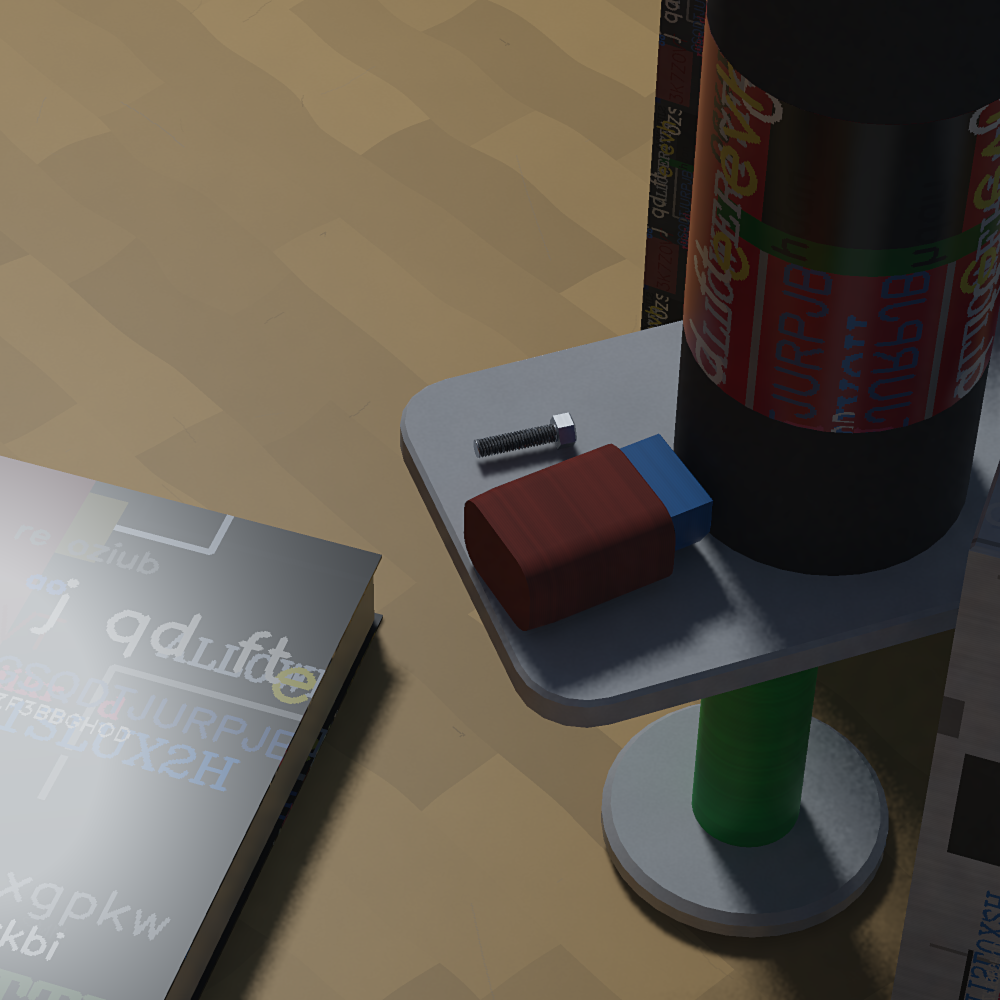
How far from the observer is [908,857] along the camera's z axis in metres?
0.752

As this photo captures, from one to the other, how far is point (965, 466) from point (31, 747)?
0.739 feet

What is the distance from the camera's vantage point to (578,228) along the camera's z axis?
2.944ft

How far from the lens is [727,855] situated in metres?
0.742

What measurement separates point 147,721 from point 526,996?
106mm

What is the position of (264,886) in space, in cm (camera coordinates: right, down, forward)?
(-5.3, 8.7, 74.4)

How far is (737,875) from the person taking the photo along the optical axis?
738mm

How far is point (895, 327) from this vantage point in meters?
0.602

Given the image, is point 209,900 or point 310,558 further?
point 310,558

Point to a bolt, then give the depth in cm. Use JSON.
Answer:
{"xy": [530, 437], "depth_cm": 66.9}

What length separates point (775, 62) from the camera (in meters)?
0.566

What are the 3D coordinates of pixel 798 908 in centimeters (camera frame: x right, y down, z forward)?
(6.6, 9.0, 73.2)

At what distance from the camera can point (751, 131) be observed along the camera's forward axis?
0.580m

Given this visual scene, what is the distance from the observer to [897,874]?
749 mm

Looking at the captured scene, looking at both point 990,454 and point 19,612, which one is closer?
point 990,454

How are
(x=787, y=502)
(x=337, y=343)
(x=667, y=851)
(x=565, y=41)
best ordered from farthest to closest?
(x=565, y=41) > (x=337, y=343) > (x=667, y=851) > (x=787, y=502)

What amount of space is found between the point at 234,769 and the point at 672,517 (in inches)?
5.81

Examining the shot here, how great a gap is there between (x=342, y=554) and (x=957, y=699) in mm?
216
